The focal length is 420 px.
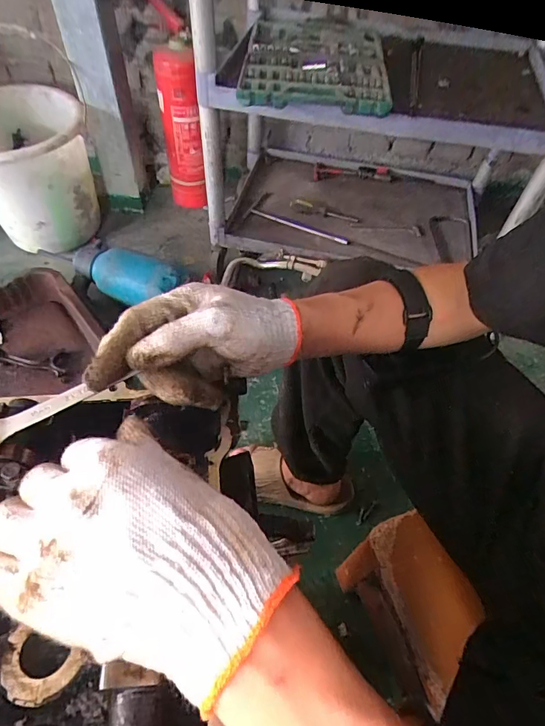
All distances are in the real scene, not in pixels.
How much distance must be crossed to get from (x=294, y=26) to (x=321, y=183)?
39.0cm

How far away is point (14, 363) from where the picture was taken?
37.20 inches

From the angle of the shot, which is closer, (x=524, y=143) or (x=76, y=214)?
(x=524, y=143)

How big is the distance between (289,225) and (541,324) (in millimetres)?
932

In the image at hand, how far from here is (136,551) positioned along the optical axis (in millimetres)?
165

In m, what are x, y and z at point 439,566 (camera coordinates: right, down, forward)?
(0.205, 0.250, 0.519)

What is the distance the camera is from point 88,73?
1138 mm

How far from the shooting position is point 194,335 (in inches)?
10.43

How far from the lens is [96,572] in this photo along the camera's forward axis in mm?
164

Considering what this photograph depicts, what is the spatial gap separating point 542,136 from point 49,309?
1.093 metres

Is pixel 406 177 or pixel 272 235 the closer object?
pixel 272 235

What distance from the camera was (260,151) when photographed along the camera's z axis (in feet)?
5.031

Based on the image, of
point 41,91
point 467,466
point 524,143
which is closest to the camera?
point 467,466

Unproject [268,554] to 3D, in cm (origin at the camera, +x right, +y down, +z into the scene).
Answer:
(-0.2, 8.1, 18.0)

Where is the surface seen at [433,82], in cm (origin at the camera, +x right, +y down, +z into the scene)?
(32.6, -56.6, 85.5)

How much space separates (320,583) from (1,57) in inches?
59.65

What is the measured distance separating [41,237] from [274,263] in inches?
25.44

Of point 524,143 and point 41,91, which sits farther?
point 41,91

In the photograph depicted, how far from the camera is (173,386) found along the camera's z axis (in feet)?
0.881

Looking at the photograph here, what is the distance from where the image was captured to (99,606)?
16.3 cm

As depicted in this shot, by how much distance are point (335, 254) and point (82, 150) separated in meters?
0.715

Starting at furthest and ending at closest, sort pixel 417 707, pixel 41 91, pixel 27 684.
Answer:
1. pixel 41 91
2. pixel 417 707
3. pixel 27 684

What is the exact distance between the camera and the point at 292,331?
317 millimetres
